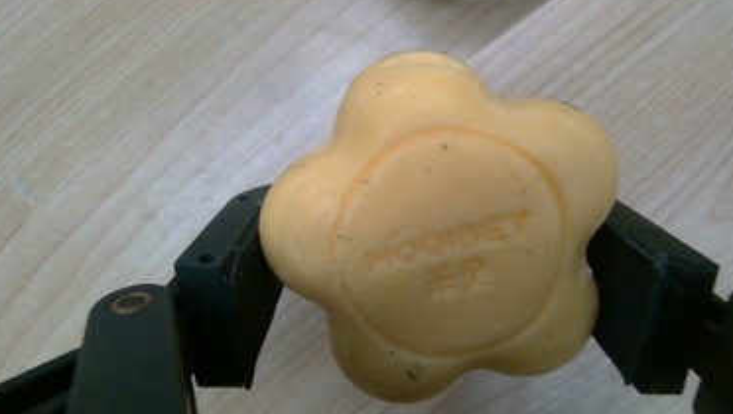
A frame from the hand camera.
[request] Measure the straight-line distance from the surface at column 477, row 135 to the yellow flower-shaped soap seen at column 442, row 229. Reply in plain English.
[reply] The real-world distance between the surface at column 477, row 135 and the yellow flower-shaped soap seen at column 442, row 229 is approximately 1.5 cm.
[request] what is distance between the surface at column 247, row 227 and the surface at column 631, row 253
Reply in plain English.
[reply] The distance from the surface at column 247, row 227 to the surface at column 631, row 253 is 6.7 cm.
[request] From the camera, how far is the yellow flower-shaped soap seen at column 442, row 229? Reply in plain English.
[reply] From the lens, the yellow flower-shaped soap seen at column 442, row 229 is about 6.3 cm away.
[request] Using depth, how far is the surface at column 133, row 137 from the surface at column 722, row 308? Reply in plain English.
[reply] Measured point to point, the surface at column 133, row 137 and the surface at column 722, row 308 are 15.1 cm apart.
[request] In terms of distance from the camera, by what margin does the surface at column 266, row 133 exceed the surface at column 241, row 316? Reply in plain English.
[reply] Depth-wise, the surface at column 266, row 133 exceeds the surface at column 241, row 316 by 5.9 cm.
